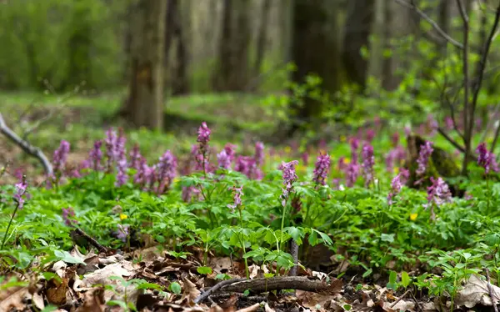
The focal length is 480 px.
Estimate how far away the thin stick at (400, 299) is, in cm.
276.6
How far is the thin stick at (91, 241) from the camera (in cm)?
319.5
